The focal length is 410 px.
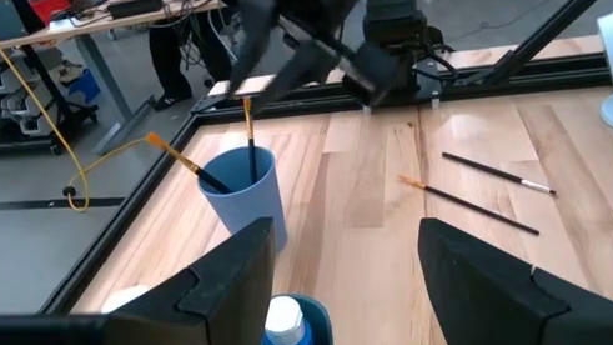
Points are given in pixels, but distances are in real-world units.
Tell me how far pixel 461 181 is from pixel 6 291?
2.074 meters

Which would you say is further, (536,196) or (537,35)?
(537,35)

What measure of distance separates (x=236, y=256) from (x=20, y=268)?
2297 mm

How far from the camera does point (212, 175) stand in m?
0.433

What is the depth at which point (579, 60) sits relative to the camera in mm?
605

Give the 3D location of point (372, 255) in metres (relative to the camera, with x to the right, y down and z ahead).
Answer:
(0.069, 0.087, 0.423)

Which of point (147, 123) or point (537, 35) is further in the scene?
point (147, 123)

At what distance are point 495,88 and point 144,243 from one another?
54.6 centimetres

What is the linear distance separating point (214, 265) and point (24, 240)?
2472 mm

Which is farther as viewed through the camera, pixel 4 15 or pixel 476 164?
pixel 4 15

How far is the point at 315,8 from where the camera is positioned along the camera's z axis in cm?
30.8

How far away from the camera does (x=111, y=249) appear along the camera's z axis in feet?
1.703

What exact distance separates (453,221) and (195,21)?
2.057 meters

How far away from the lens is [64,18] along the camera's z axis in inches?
88.71

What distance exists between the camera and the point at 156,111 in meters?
3.029

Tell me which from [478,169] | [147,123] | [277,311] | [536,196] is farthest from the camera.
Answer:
[147,123]

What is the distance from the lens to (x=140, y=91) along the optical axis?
10.563 ft

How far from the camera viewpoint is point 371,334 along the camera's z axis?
353 millimetres

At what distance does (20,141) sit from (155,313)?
3.335 meters

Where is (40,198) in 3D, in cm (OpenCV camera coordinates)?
(-155.9, 15.0, 237.6)

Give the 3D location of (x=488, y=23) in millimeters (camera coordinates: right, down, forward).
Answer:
(1335, -1093, 2913)

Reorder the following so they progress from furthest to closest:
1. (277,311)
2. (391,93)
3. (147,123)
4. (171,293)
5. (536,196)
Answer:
(147,123) > (391,93) > (536,196) > (277,311) > (171,293)

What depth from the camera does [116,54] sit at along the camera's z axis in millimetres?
4125
